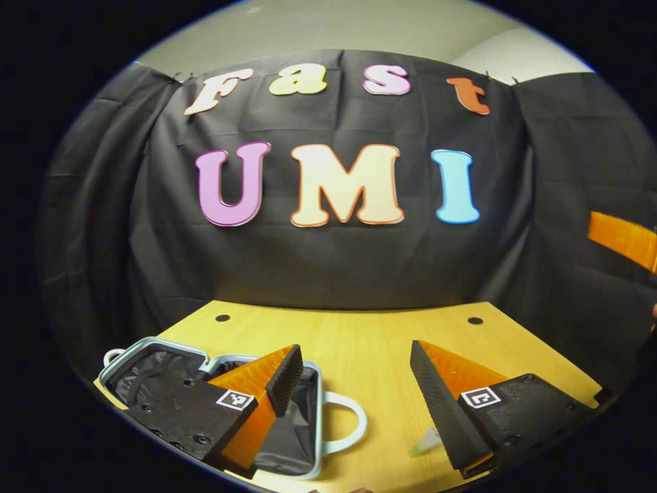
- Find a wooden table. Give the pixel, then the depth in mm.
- (356, 335), 553 mm
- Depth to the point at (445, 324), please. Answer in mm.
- 558 mm
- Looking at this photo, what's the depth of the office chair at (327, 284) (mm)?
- I don't see an office chair.
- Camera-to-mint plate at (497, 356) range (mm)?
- There isn't a mint plate in this view.
